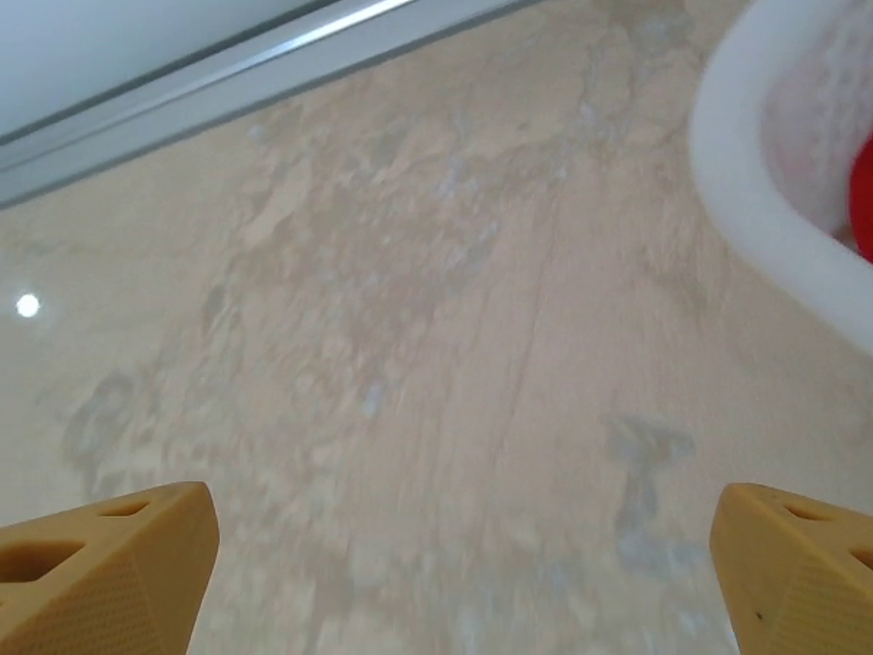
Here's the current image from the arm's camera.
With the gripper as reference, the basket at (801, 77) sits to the right.
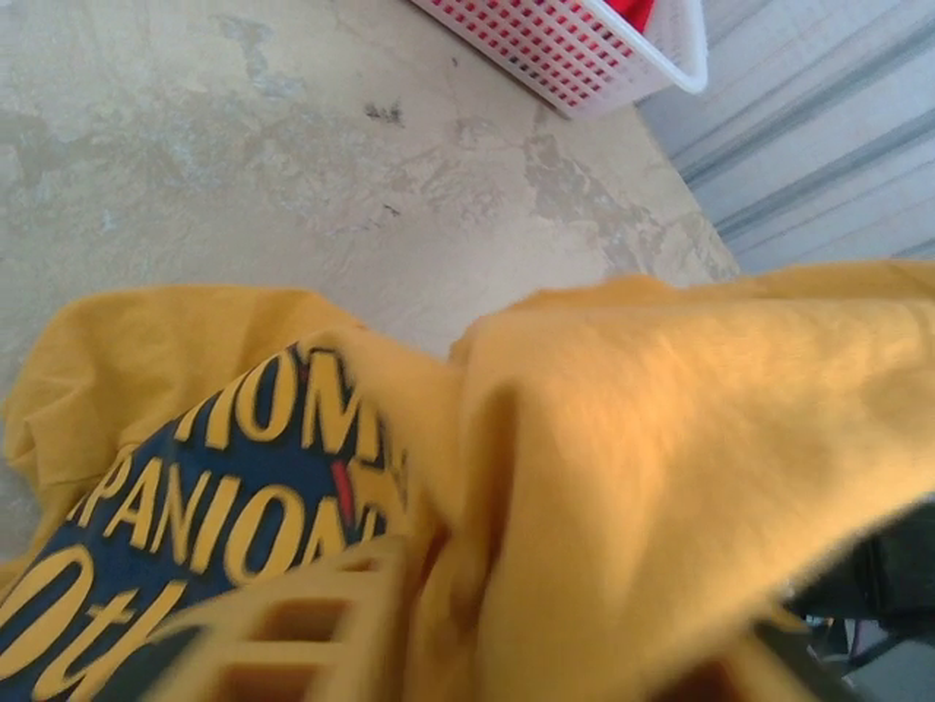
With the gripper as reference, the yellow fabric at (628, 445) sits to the right.
